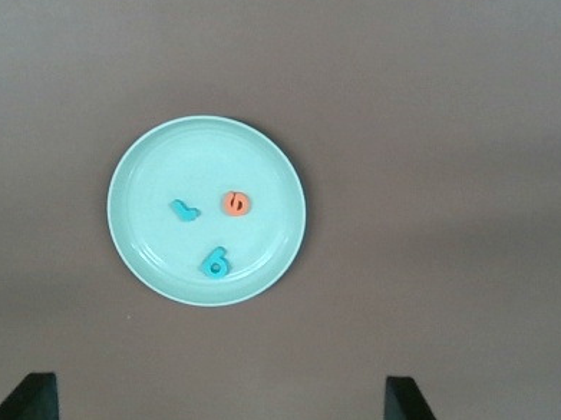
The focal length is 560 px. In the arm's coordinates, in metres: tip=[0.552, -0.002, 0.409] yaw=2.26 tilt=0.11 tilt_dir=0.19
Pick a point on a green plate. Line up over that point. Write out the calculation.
Green plate: at (145, 228)
Spot straight below the gripper: (268, 163)
Gap right in the image ≈ -0.128 m
Gap up in the image ≈ -0.069 m
Image right, in the arm's axes = (cos(yaw), sin(yaw)) = (cos(2.26), sin(2.26)) = (-0.636, 0.772)
Image up, in the arm's axes = (-sin(yaw), cos(yaw)) = (-0.772, -0.636)
Move = gap right × image right + gap up × image up = -0.128 × (-0.636, 0.772) + (-0.069) × (-0.772, -0.636) = (0.135, -0.055) m
New position = tip + move = (0.552, -0.002) + (0.135, -0.055) = (0.687, -0.057) m
Distance to move = √(0.135² + (-0.055)²) = 0.146 m
Lined up before the move (within 0.02 m)? 0.146 ≥ 0.02, so no
